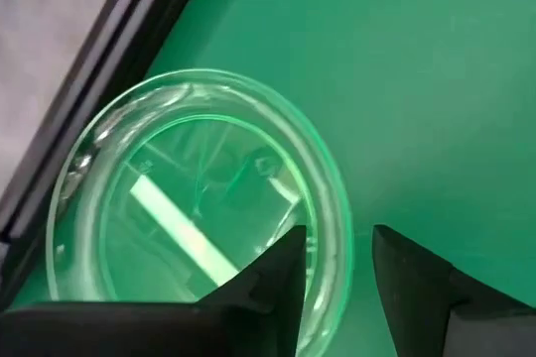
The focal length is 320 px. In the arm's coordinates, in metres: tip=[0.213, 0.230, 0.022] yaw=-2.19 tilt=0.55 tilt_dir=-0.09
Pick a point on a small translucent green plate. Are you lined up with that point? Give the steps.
Small translucent green plate: pixel (187, 198)
Where the gripper would land: (351, 235)
Gap right in the image ≈ -0.078 m
Gap up in the image ≈ 0.017 m
Image right, in the arm's axes = (cos(yaw), sin(yaw)) = (cos(-2.19), sin(-2.19)) = (-0.580, -0.814)
Image up, in the arm's axes = (-sin(yaw), cos(yaw)) = (0.814, -0.580)
Move = gap right × image right + gap up × image up = -0.078 × (-0.580, -0.814) + 0.017 × (0.814, -0.580) = (0.059, 0.054) m
New position = tip + move = (0.213, 0.230) + (0.059, 0.054) = (0.272, 0.284) m
Length of the move = √(0.059² + 0.054²) = 0.080 m
Lined up (within 0.02 m)? 0.080 ≥ 0.02, so no
